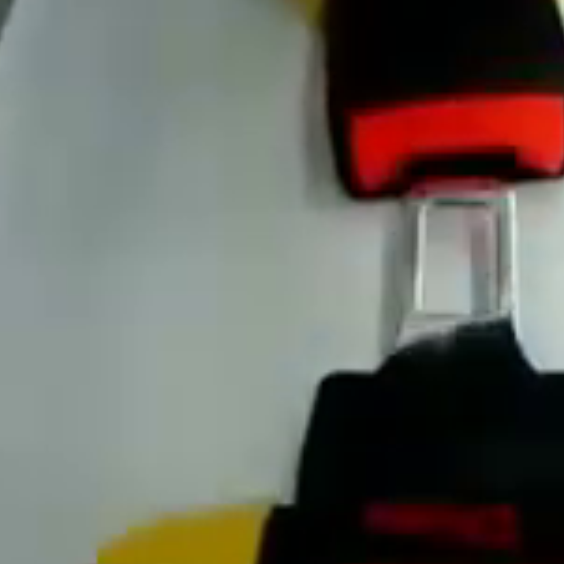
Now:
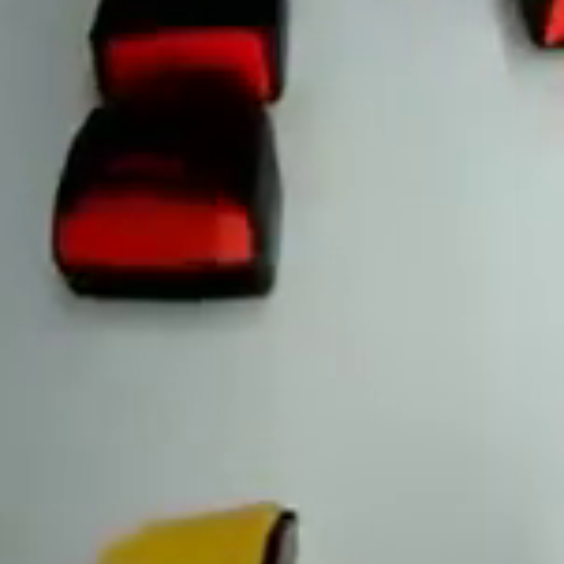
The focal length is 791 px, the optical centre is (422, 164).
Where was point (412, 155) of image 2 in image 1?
out of view
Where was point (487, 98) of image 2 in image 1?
out of view
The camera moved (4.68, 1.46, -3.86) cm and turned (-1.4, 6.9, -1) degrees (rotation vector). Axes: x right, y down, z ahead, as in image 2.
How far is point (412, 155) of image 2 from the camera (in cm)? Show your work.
In image 1: out of view, so can't triangulate
Estimated depth: about 20.0 cm
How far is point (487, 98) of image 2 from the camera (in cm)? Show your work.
In image 1: out of view, so can't triangulate
Estimated depth: about 21.2 cm
